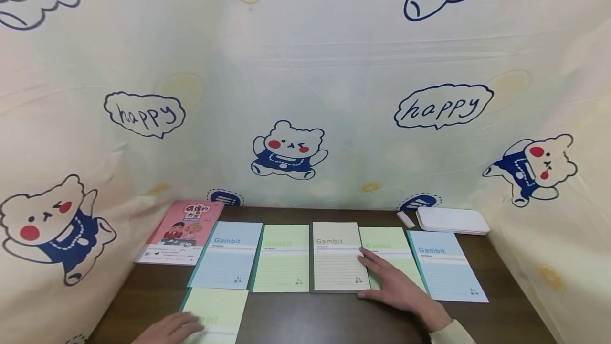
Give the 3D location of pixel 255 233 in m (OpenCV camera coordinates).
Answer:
(-0.177, 0.208, 0.684)

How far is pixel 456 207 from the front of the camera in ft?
2.43

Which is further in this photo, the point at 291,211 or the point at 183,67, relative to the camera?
the point at 291,211

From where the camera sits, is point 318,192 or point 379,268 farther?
point 318,192

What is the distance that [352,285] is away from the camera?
55.2cm

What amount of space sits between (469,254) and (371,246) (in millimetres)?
280

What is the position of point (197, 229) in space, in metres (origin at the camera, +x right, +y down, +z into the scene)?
(-0.359, 0.197, 0.688)

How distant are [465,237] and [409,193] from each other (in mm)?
225

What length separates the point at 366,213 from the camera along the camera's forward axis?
78.8 centimetres

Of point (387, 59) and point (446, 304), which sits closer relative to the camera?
point (387, 59)

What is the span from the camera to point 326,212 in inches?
30.66

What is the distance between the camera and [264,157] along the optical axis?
58.0 cm

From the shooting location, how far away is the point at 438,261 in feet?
2.05

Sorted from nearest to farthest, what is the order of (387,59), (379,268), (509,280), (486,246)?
(387,59) < (379,268) < (509,280) < (486,246)

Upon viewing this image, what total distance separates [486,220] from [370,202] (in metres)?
0.36

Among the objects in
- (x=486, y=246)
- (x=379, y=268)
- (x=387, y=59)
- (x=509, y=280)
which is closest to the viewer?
(x=387, y=59)

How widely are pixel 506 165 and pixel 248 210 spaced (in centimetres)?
77.7

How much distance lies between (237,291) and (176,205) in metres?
0.41

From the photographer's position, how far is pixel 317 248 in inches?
24.65

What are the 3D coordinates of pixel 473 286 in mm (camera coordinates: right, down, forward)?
(410, 329, 576)

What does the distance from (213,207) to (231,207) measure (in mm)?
60

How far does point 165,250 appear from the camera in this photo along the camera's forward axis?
0.63 m

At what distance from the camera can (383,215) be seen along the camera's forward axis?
0.77 m
